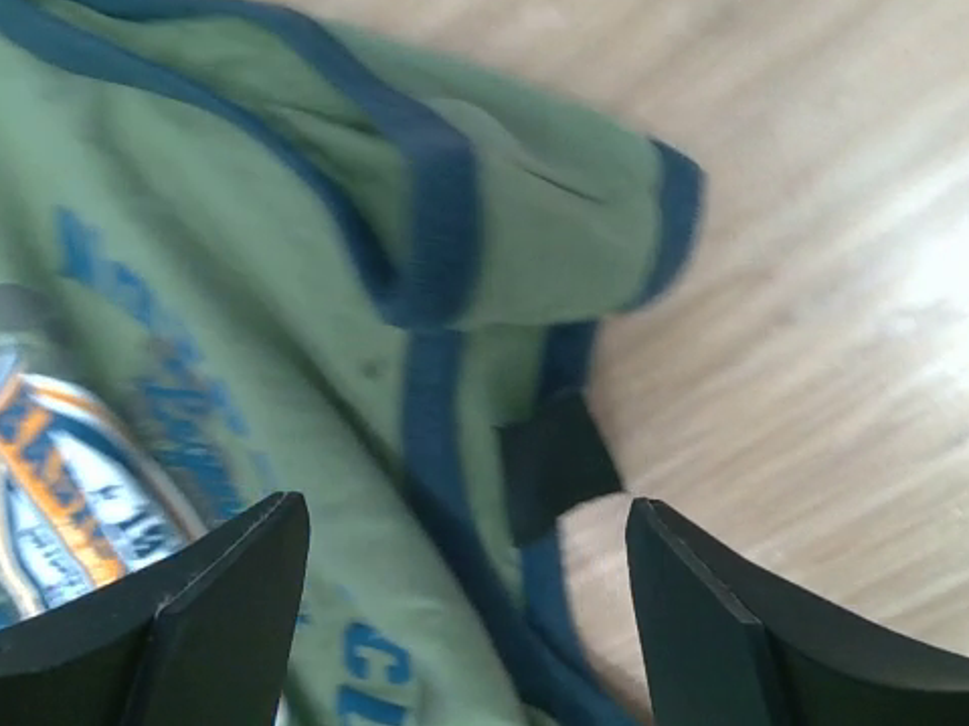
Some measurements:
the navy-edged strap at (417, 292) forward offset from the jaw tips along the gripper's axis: 0.055 m
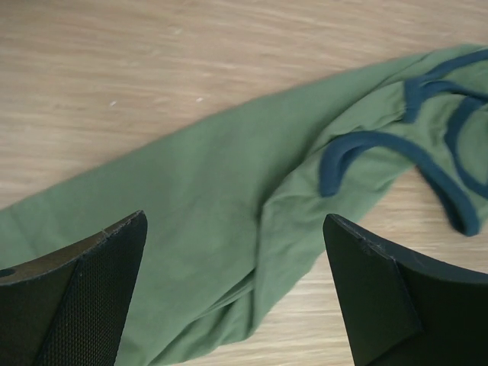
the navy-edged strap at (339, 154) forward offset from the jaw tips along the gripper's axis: 0.120 m
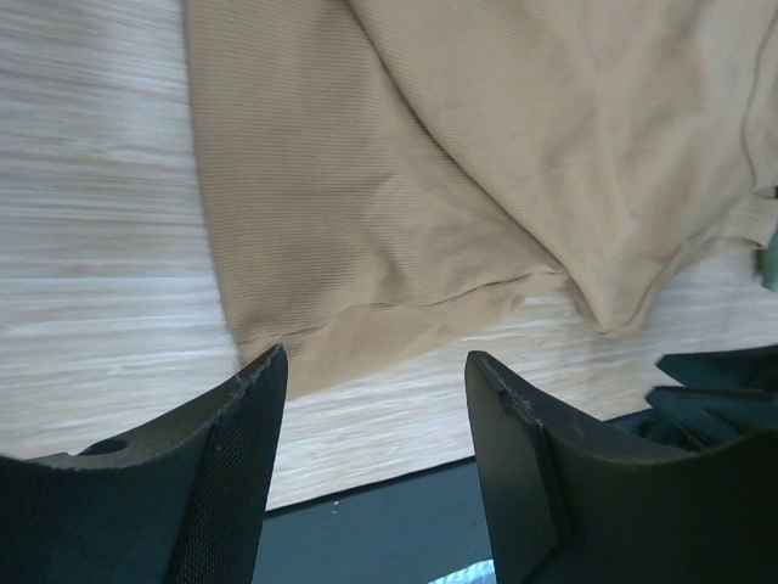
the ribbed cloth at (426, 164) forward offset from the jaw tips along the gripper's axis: 0.121 m
